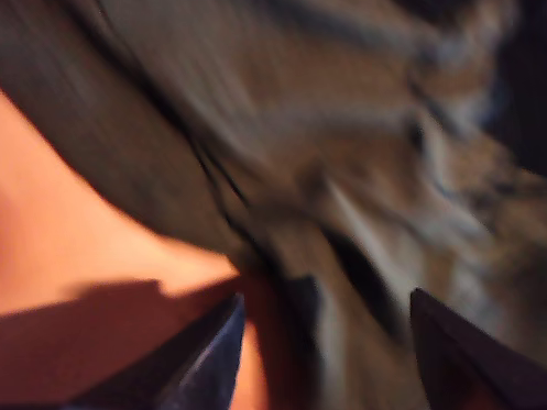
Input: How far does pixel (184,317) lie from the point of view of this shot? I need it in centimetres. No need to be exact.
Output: Approximately 17 centimeters.
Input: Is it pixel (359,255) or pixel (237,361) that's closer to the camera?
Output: Pixel (237,361) is closer.
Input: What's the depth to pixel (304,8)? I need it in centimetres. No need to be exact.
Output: Roughly 17 centimeters from the viewpoint.
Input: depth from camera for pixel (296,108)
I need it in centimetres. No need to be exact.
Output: Around 18 centimeters.
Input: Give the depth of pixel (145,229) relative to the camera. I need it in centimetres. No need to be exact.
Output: I'd estimate 16 centimeters.
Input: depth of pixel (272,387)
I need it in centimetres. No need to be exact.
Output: 19 centimeters.
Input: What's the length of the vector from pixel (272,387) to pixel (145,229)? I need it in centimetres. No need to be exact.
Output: It's about 8 centimeters.
